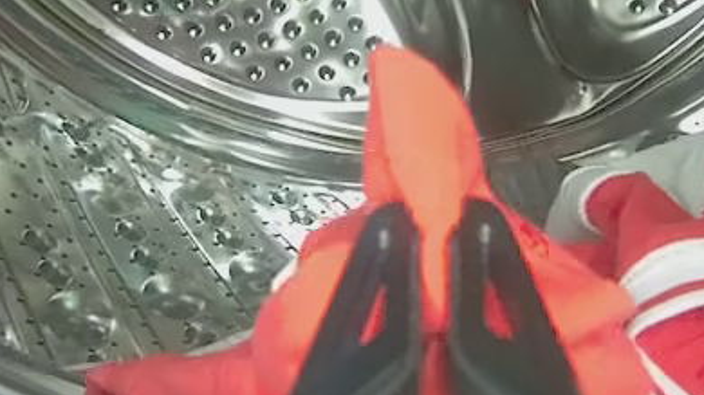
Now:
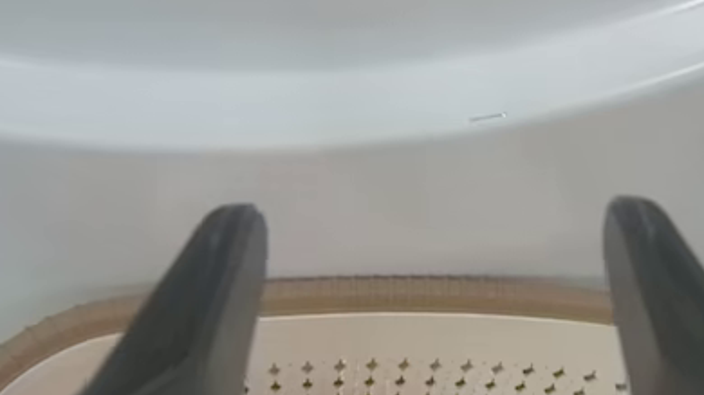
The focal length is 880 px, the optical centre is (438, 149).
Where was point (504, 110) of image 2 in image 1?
out of view
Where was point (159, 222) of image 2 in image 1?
out of view
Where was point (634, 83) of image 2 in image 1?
out of view
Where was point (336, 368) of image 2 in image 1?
out of view
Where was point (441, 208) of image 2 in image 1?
out of view
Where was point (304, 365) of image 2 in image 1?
out of view
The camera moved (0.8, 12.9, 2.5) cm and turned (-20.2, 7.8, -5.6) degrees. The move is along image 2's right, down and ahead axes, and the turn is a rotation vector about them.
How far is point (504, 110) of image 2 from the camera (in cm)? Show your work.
In image 1: out of view, so can't triangulate
Depth by eye ≈ 24.7 cm
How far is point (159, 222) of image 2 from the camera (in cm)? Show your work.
In image 1: out of view, so can't triangulate
Depth by eye ≈ 27.3 cm
